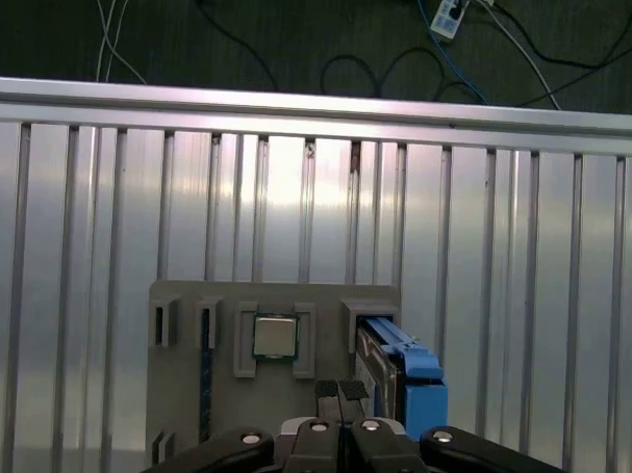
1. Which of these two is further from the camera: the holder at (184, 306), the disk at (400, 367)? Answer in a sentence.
The holder is the farther one.
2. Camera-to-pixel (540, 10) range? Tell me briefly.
1241 millimeters or so.
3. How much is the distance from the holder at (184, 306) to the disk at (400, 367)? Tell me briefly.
201 millimeters
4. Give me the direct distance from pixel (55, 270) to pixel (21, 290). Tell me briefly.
Approximately 35 millimeters.
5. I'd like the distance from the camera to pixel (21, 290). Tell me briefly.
Roughly 344 millimeters from the viewpoint.
